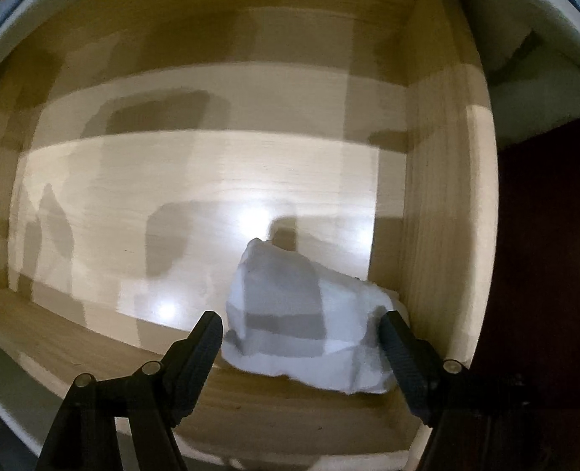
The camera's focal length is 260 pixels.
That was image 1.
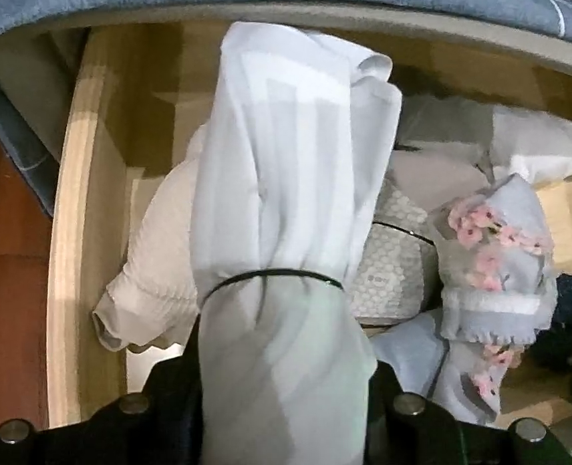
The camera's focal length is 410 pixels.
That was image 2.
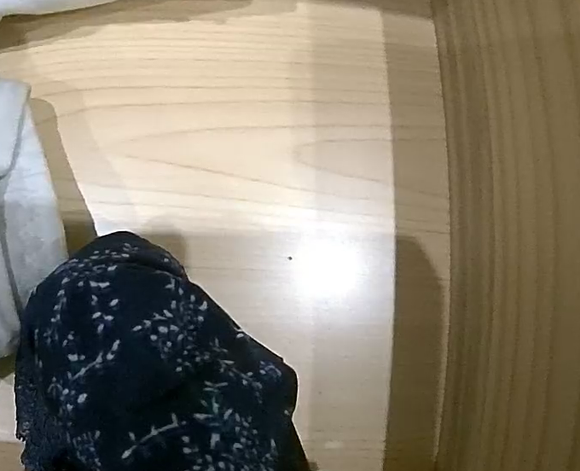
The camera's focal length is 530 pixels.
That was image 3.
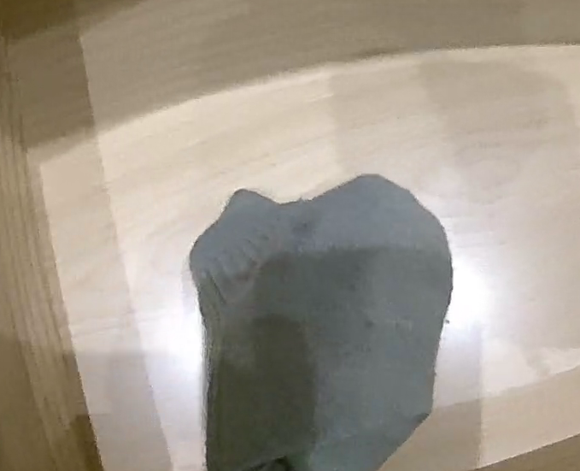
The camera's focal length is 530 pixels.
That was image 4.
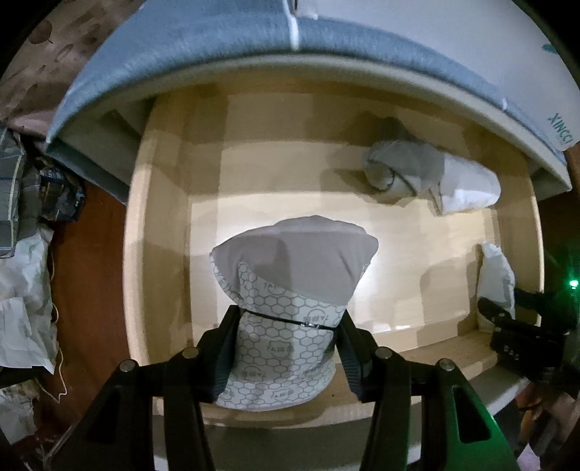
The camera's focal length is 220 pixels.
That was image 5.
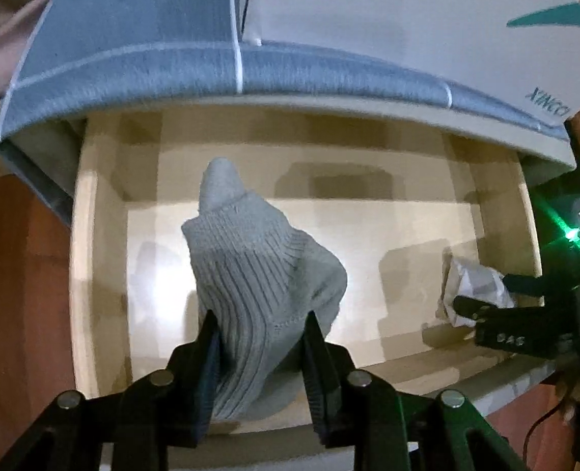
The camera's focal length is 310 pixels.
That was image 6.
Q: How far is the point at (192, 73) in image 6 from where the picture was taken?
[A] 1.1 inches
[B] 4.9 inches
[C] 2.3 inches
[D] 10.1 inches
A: [B]
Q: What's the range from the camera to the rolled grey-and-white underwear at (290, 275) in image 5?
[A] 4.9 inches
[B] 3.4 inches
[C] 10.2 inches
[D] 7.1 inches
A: [B]
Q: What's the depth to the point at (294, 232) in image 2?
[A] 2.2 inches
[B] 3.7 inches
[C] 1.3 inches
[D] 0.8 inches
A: [B]
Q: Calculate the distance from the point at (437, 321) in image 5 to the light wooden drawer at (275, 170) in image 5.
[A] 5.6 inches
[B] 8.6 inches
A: [B]
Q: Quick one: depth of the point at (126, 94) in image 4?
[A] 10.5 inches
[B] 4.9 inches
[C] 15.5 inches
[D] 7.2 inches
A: [D]
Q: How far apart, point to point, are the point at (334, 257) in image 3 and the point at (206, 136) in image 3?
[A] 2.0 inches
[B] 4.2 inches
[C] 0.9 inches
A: [A]
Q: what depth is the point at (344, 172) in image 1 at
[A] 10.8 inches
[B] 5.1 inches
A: [B]
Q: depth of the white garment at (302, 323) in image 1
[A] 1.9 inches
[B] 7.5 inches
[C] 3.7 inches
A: [C]
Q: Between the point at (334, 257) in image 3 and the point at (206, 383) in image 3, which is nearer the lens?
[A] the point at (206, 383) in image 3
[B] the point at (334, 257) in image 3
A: [A]
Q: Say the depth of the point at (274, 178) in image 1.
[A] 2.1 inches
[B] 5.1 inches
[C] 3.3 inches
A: [B]
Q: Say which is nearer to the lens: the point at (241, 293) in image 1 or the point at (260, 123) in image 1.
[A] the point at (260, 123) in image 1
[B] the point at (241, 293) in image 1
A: [B]
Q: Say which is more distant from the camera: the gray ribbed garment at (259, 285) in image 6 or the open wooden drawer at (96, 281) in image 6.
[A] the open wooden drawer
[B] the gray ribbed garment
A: [A]
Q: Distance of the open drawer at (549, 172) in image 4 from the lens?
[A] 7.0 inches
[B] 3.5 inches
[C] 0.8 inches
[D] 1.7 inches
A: [A]
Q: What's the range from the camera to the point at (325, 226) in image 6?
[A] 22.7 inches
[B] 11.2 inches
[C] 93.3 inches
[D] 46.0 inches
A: [B]
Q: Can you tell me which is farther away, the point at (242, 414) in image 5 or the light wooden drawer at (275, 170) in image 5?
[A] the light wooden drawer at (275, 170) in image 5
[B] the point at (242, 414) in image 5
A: [A]
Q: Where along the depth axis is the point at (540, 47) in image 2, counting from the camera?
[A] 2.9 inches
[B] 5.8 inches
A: [B]
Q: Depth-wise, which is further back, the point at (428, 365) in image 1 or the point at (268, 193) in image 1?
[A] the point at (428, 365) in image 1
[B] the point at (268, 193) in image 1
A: [B]
